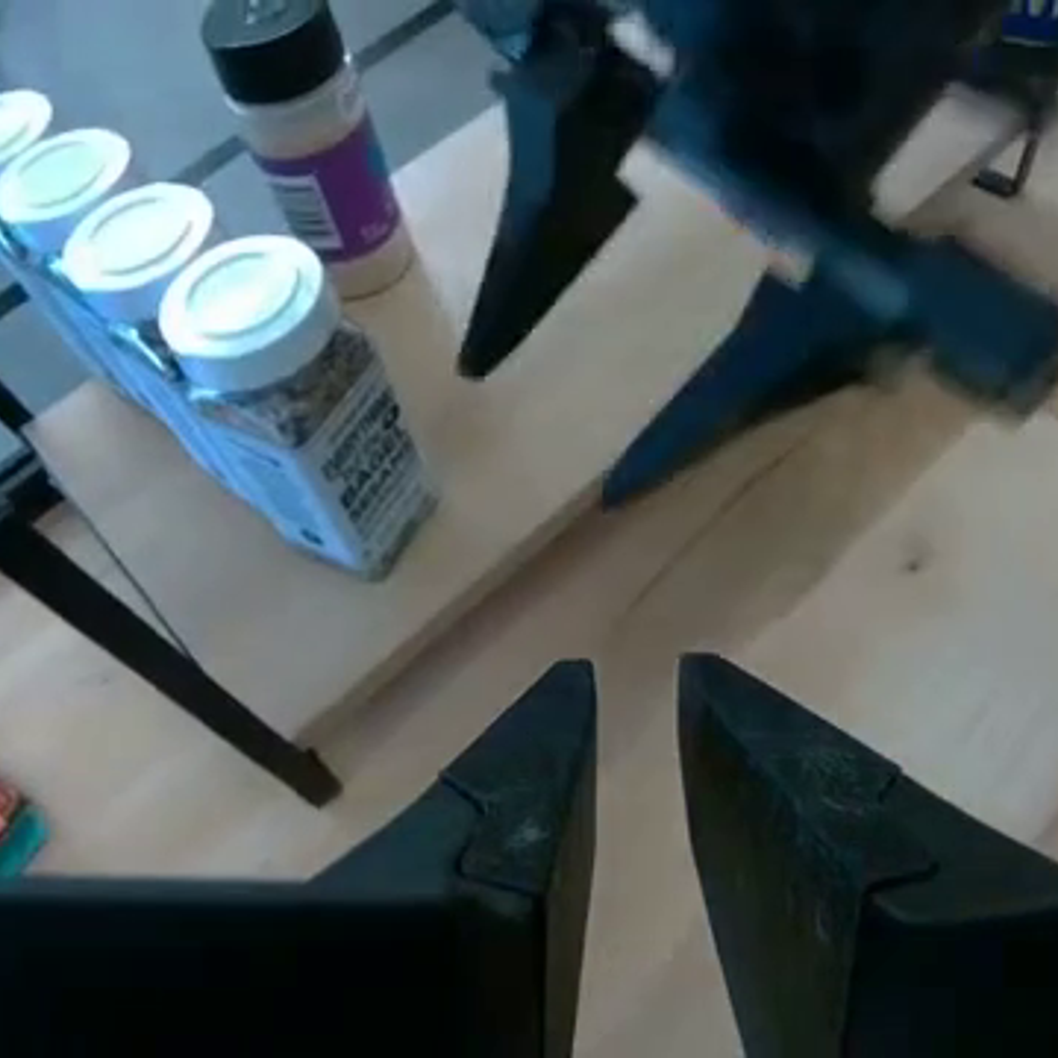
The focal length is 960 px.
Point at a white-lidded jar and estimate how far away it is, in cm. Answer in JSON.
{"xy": [286, 380], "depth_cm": 24.2}
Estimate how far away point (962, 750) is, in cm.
30.1
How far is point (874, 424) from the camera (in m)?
0.374
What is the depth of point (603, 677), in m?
0.334
